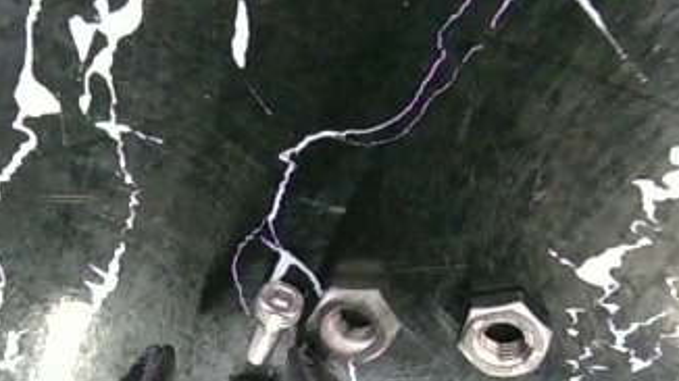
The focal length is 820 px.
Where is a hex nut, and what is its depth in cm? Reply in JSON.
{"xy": [505, 342], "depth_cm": 13.9}
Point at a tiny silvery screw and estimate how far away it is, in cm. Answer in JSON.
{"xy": [278, 309], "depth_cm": 14.6}
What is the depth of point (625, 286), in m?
0.128
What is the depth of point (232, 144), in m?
0.135
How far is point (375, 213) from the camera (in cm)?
13.4
